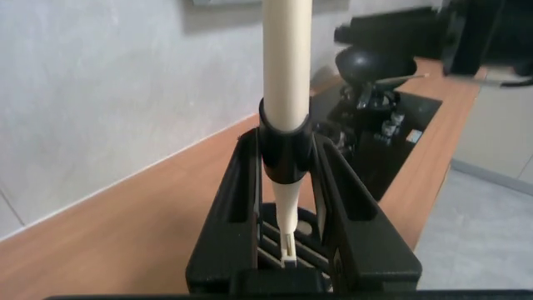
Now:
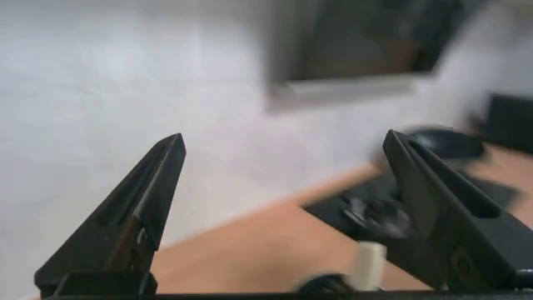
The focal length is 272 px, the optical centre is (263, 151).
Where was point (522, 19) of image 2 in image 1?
out of view
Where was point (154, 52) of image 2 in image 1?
out of view
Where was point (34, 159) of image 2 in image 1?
out of view
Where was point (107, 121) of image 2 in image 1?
out of view
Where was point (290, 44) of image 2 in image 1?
out of view
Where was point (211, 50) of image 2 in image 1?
out of view
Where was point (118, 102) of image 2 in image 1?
out of view
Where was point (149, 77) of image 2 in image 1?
out of view
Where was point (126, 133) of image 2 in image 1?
out of view
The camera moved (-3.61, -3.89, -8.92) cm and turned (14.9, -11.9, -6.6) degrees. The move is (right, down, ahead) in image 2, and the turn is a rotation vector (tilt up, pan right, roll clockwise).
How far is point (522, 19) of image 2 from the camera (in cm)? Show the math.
In image 1: out of view, so can't triangulate
Estimated depth ≈ 119.4 cm
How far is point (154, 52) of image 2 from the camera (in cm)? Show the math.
In image 1: out of view, so can't triangulate
Estimated depth ≈ 48.3 cm
